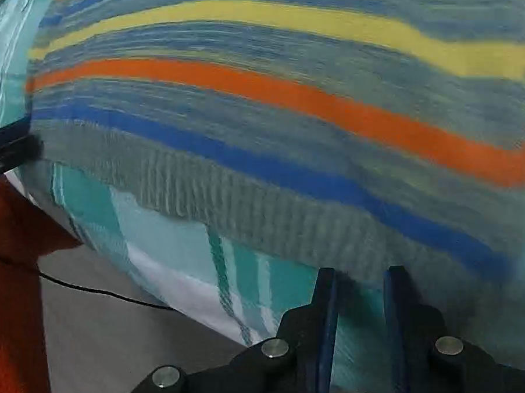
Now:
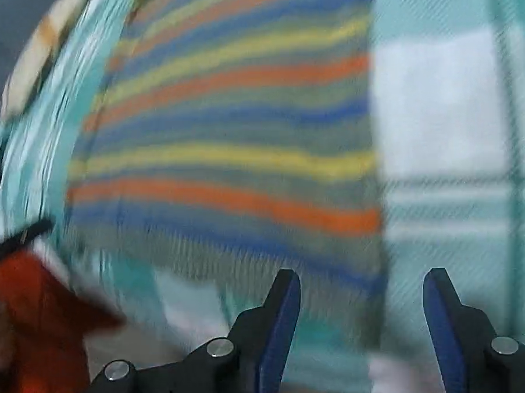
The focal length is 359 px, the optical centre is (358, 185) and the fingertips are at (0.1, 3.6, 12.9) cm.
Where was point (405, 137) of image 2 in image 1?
out of view
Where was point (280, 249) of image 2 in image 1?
[346, 185]
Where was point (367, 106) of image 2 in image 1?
out of view
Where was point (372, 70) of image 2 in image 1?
out of view
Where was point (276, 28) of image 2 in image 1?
out of view
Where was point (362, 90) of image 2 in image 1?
out of view
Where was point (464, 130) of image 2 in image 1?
out of view
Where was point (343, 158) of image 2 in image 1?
[483, 46]
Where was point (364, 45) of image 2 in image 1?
out of view
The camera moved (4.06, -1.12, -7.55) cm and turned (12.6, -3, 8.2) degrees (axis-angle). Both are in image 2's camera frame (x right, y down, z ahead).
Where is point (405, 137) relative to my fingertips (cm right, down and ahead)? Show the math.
In image 1: out of view, so can't triangulate
Depth by eye ≈ 15.3 cm
Right of the camera = (x - centre x) * depth / focal length = (405 - 358) * 15.3 / 359 = 2.0 cm
Down from the camera = (y - centre y) * depth / focal length = (137 - 185) * 15.3 / 359 = -2.0 cm
From the fingertips = (right, down, depth) - fingertips = (2.0, -2.0, 15.3) - (0.1, 3.6, 12.9) = (1.9, -5.6, 2.4) cm
Between the fingers? no
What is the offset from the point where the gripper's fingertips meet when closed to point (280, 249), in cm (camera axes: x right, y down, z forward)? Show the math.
In image 1: (346, 185)
Lens distortion: small
Without the rotation = (346, 185) rotated by (-12.6, 3, -8.2) degrees = (371, 265)
Shift in x = 371 - 280 = 91 px
Pixels from centre = 371 - 358 = 13 px
Depth = (focal length * move right - pixels from centre * move ahead) / shift = (359 * 4.06 - 13 * (-7.55)) / 91 = (1457.54 - (-98.15)) / 91 = 1555.69 / 91 = 17.1 cm
Right of the camera = (x - centre x) * depth / focal length = (280 - 358) * 17.1 / 359 = -3.7 cm
Down from the camera = (y - centre y) * depth / focal length = (249 - 185) * 17.1 / 359 = 3.0 cm
From the fingertips = (right, down, depth) - fingertips = (-3.7, 3.0, 17.1) - (0.1, 3.6, 12.9) = (-3.8, -0.6, 4.2) cm
Between the fingers? no
